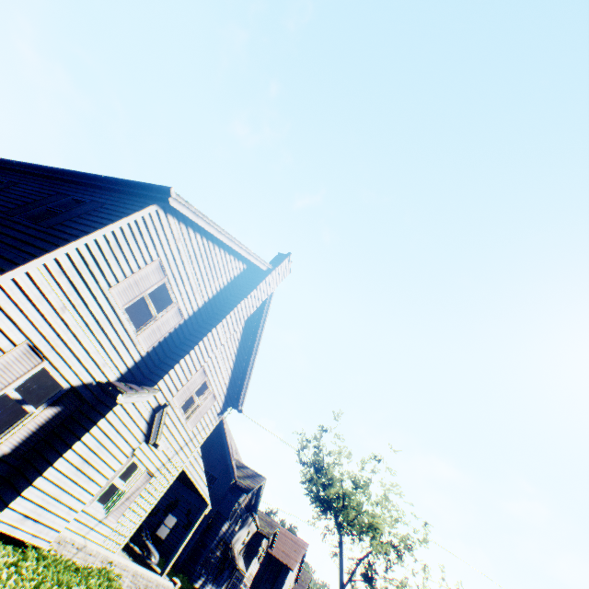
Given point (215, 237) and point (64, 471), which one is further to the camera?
point (215, 237)

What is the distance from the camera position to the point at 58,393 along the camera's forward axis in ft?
23.2

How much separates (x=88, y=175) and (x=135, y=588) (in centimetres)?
1532

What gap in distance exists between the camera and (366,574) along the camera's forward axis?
28.4 m

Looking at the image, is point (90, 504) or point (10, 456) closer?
point (10, 456)

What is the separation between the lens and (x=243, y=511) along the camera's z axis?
86.9ft

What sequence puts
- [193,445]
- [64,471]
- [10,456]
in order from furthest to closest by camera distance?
[193,445], [64,471], [10,456]

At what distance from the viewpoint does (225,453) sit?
88.7ft

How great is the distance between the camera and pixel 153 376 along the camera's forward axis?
9195mm

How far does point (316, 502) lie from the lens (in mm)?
32969

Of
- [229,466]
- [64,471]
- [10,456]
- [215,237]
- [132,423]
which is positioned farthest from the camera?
[229,466]

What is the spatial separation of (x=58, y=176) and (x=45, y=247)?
5.51 metres

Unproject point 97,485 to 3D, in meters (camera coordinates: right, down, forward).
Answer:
(-5.40, 5.22, 8.05)

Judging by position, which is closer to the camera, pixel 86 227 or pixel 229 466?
pixel 86 227

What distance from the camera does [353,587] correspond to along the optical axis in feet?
182

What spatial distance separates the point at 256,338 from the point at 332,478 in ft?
78.9

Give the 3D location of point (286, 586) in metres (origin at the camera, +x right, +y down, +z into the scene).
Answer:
(-1.14, 42.60, 42.94)

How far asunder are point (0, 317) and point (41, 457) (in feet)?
11.9

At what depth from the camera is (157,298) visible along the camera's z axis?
11.7m

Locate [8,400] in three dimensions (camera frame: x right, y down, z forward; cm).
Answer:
(-633, 235, 652)

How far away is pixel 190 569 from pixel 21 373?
937 inches

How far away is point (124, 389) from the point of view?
796 cm

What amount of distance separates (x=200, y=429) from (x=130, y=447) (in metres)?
4.25
